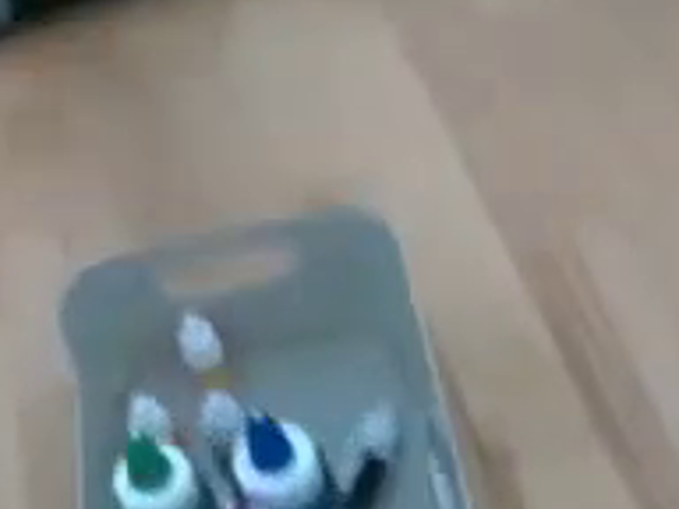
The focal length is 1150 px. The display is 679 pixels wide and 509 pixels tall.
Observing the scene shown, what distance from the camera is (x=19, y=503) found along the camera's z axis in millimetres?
484

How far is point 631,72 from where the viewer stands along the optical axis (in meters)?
0.612

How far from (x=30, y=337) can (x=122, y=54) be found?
207mm

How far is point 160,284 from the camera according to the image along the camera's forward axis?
0.472 m

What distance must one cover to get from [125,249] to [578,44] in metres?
0.246

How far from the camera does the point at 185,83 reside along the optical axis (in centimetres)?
65.5

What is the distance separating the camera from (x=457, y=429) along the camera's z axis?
486 millimetres

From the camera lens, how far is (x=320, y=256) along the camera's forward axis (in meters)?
0.473

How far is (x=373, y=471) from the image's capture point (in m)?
0.460

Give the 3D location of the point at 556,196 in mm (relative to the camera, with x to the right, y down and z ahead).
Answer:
(93, -24, 564)

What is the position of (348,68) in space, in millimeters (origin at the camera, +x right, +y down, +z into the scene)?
(0, -97, 643)

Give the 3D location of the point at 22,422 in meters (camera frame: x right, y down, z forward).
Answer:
(-0.145, 0.077, 0.513)

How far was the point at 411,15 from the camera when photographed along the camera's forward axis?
0.663 meters

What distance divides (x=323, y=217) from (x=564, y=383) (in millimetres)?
122

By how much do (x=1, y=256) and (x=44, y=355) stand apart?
0.249 feet

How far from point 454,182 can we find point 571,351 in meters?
0.110

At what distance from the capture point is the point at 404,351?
1.578ft
